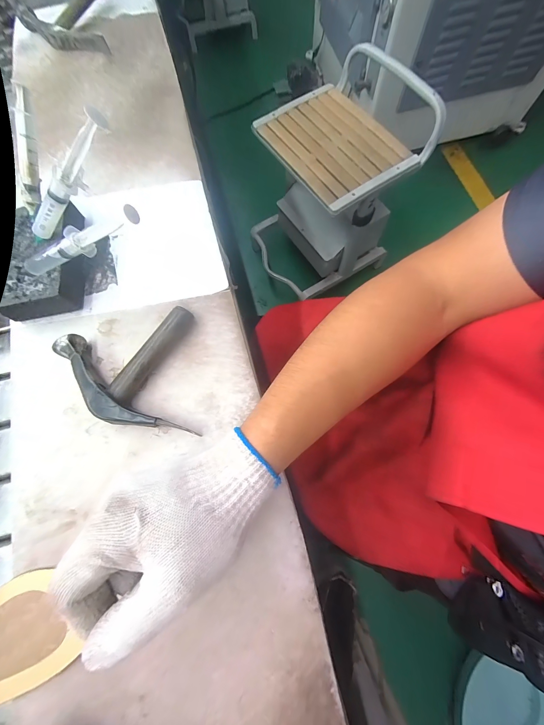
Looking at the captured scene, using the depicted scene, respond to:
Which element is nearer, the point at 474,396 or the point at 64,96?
the point at 474,396

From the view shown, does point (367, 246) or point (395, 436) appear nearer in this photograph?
point (395, 436)

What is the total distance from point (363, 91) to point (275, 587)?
4.903 feet

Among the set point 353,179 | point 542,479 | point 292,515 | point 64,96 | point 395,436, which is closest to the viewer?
point 542,479

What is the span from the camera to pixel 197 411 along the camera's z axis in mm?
274

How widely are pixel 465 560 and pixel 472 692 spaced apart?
903mm

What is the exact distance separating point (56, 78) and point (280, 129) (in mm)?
530

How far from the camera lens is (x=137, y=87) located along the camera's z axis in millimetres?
430

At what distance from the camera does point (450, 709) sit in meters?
0.775

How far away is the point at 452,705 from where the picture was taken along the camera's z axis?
0.781 m

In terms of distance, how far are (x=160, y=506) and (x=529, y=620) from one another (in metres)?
0.341

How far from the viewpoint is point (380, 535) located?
320 mm

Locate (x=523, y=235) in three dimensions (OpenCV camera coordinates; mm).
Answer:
(168, -85, 183)

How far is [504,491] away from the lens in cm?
18.2

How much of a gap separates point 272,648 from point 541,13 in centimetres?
170.5

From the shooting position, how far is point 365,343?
8.67 inches

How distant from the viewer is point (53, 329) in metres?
0.308

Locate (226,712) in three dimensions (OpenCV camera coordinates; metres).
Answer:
(-0.035, 0.266, 0.209)

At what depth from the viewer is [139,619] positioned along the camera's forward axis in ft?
0.497

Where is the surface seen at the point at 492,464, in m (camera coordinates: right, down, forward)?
(0.155, 0.072, 0.193)

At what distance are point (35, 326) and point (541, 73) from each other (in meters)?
1.826

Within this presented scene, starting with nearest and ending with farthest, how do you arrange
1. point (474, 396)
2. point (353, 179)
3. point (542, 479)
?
point (542, 479)
point (474, 396)
point (353, 179)

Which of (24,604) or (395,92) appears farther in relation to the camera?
(395,92)
